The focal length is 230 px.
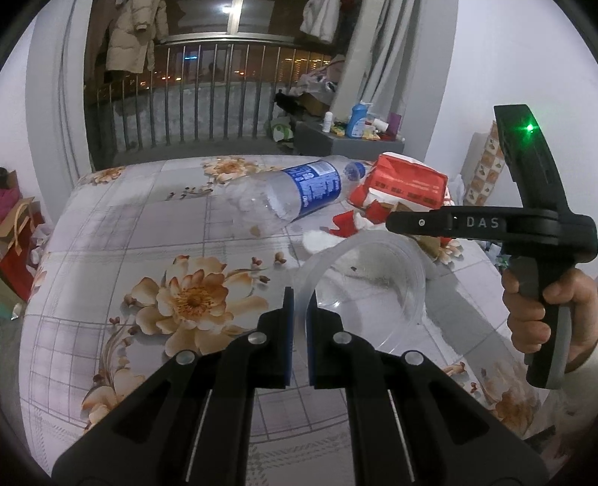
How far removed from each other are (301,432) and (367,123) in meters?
1.377

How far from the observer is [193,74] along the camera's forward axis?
1.545 meters

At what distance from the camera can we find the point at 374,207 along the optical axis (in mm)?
292

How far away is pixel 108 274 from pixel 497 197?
1.924m

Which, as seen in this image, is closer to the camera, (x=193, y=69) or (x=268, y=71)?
(x=193, y=69)

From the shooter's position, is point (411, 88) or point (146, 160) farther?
point (146, 160)

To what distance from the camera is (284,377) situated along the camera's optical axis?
6.6 cm

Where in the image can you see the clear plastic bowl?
(374, 288)

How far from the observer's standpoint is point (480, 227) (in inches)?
4.12

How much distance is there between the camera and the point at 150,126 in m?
1.677

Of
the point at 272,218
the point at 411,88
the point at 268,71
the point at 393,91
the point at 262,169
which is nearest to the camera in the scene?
the point at 272,218

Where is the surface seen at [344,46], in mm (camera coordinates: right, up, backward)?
(365, 1567, -1322)

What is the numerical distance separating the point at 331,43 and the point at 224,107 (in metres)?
1.160

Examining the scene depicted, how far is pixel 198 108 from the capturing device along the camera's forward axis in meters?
1.783

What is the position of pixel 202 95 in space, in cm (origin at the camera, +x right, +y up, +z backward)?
(-91.3, 138.2, -171.1)

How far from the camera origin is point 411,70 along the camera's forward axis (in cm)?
103.8

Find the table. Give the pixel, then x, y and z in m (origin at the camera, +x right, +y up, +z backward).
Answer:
(123, 239), at (-0.214, 0.003, -0.222)

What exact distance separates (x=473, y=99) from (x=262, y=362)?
69.55 inches

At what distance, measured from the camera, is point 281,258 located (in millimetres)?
238
